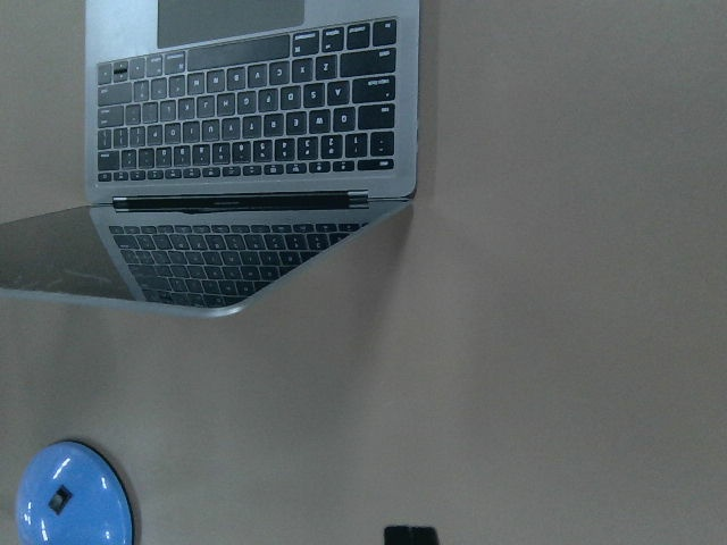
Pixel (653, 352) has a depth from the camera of 305 mm.
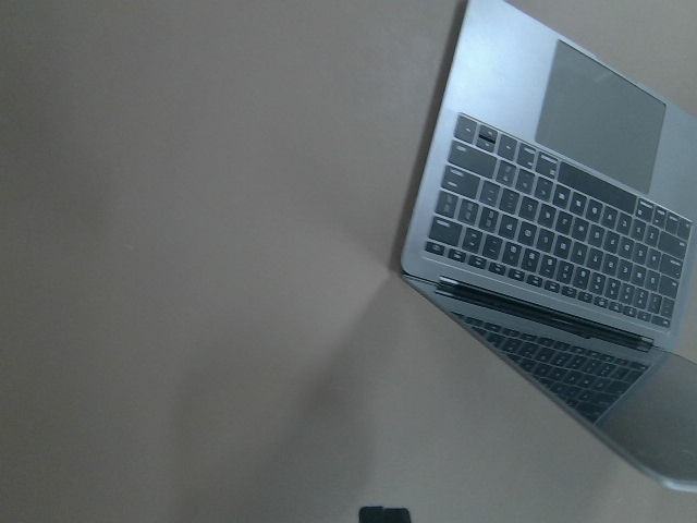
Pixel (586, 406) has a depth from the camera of 204 mm.
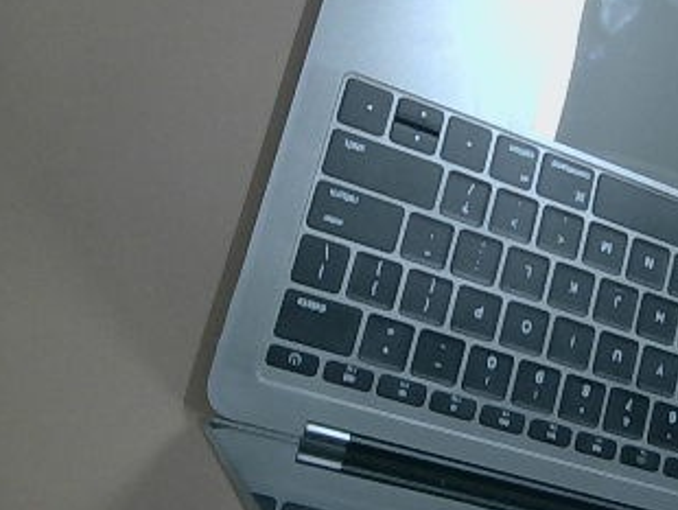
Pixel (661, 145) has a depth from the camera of 379 mm.
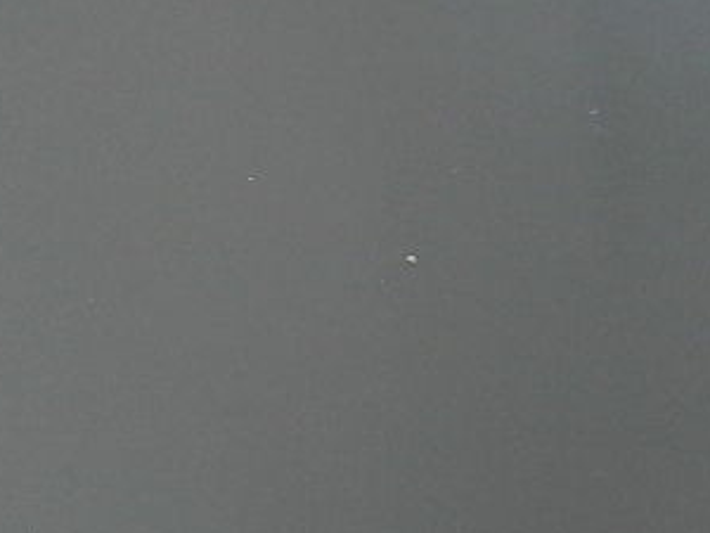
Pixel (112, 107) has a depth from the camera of 401 mm.
